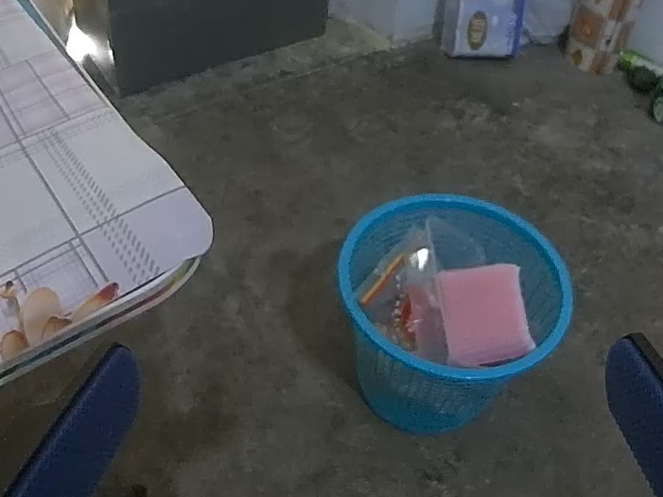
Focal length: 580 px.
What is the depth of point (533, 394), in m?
0.684
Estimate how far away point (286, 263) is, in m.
0.822
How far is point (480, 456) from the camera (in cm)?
61.7
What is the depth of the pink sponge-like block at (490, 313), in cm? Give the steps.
Physical size ~ 7.9 cm
Opposite edges: (443, 321), (524, 309)
Size in the image = sqrt((524 - 443)**2 + (321 - 309)**2) = 82 px
Distance = focal length * physical size / size in the image = 580 * 7.9 / 82 = 55.9 cm
